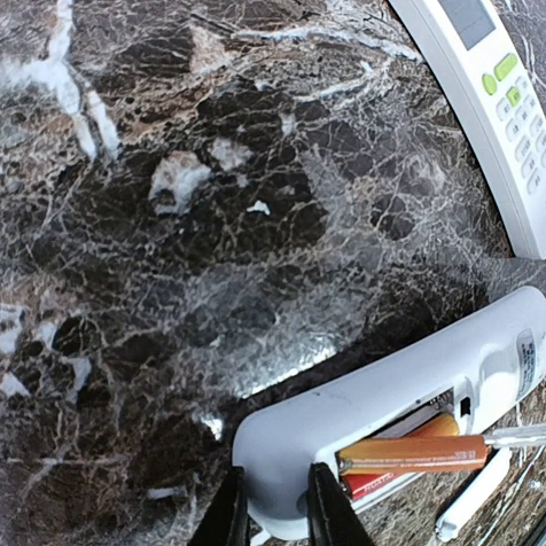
Looking down the gripper's axis, the fingertips are behind the white remote at x=461, y=38 by 7.9cm.
In the wrist camera view, aligning the jaws with the orange battery at x=360, y=483 takes a move of 2.3cm to the right and 0.6cm down.
The camera depth at the orange battery at x=360, y=483 is 9.7cm.
The sideways and vertical offset from the gripper's axis to the white remote at x=461, y=38 is 6.8cm to the right and 11.9cm up.
